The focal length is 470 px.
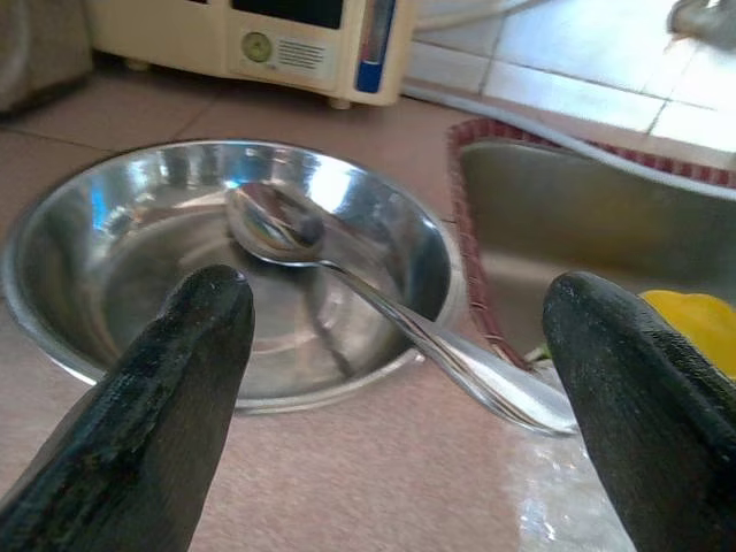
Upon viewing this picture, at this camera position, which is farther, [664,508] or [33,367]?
[33,367]

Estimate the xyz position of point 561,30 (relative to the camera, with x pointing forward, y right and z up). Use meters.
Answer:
(0.446, 0.186, 0.241)

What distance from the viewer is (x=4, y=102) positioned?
0.816 ft

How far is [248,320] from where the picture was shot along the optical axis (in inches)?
3.84

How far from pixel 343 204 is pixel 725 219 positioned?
424 millimetres

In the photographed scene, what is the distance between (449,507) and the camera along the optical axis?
0.136 meters

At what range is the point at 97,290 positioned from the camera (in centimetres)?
17.8

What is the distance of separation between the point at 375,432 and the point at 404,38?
0.890ft

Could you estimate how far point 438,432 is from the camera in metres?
0.155

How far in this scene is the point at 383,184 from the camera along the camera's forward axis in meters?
0.228

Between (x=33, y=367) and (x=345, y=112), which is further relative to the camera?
(x=345, y=112)

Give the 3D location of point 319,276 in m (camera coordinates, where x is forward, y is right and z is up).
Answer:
(0.210, -0.023, 0.001)

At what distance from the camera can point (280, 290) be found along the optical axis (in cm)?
20.4

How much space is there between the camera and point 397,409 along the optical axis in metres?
0.162

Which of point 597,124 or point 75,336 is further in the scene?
point 597,124

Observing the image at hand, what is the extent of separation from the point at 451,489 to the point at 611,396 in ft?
0.259
